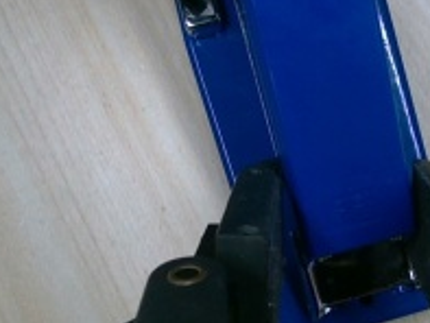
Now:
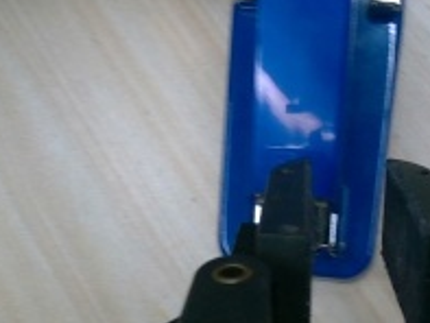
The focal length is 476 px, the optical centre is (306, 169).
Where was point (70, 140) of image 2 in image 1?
[58, 229]
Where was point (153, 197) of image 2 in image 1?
hidden
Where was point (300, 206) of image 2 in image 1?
on the gripper
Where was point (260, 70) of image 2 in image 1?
moved
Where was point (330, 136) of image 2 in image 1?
moved
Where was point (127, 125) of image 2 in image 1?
[132, 219]
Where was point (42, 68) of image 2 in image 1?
[32, 130]
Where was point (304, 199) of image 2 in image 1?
on the gripper
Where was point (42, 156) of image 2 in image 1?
[19, 244]
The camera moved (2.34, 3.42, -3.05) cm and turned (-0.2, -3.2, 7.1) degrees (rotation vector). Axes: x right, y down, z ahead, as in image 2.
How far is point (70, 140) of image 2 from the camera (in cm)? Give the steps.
In image 1: (58, 229)
Lens distortion: small
With the camera's turn undone = (58, 229) rotated by (0.2, 3.2, -7.1) degrees = (100, 254)
Parallax in y = 254 − 140 = 114 px
Pixels from centre = 254 − 169 = 85 px
Depth = (focal length × move down − pixels from centre × move ahead) ÷ parallax = (476 × 3.42 − 85 × (-3.05)) ÷ 114 = (1627.92 − (-259.25)) ÷ 114 = 1887.17 ÷ 114 = 16.6 cm
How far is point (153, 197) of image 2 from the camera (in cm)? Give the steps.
In image 1: hidden, so can't triangulate
Estimated depth ≈ 16.0 cm
